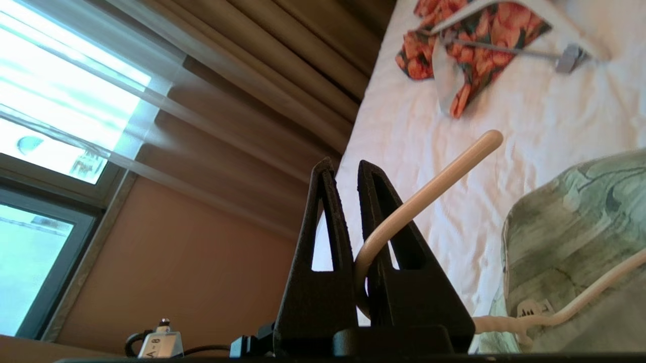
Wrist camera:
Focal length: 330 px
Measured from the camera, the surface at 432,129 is 31.4 in away.
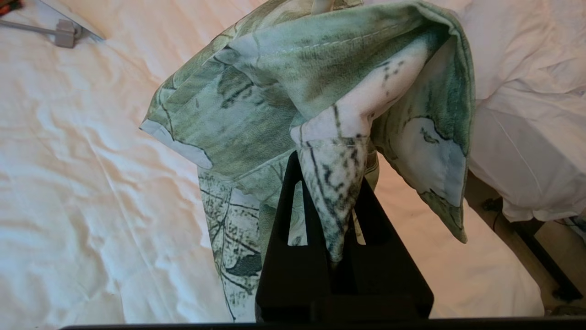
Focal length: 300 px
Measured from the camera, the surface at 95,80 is 20.5 in away.
